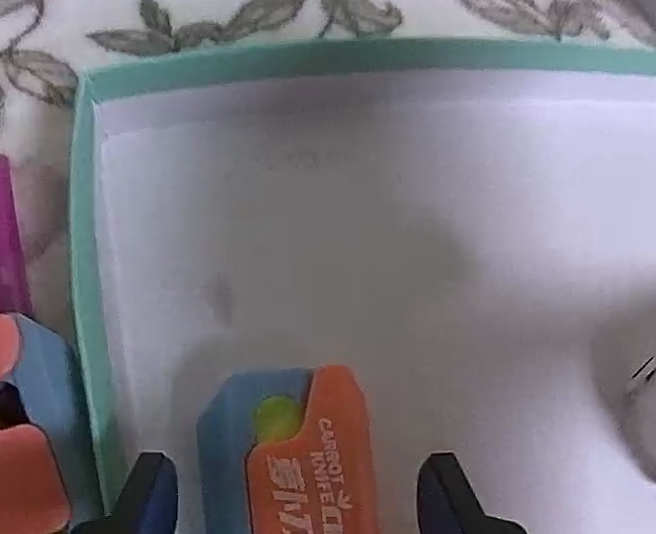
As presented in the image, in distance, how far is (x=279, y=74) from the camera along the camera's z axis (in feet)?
0.60

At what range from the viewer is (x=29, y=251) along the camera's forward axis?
0.17m

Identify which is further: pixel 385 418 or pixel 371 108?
pixel 371 108

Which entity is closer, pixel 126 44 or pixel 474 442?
pixel 474 442

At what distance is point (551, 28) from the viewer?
0.25 meters

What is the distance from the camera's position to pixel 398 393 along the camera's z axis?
0.549 ft

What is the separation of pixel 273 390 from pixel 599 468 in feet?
0.35

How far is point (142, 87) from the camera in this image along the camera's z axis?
0.17 metres

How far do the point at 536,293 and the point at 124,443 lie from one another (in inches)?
5.19

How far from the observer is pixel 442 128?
0.21m

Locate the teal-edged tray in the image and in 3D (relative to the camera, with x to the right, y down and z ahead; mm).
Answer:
(87,227), at (-60, -11, 144)

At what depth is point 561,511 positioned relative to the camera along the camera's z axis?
163 mm

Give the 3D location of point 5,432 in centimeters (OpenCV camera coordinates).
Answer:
(-7.2, 3.6, 12.0)

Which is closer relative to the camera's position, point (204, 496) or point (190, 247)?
point (204, 496)

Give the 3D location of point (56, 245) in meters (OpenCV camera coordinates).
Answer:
(-0.080, -0.007, 0.167)

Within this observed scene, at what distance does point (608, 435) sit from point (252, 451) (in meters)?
0.12

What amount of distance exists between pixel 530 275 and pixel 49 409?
0.484 ft

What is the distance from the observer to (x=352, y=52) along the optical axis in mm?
182
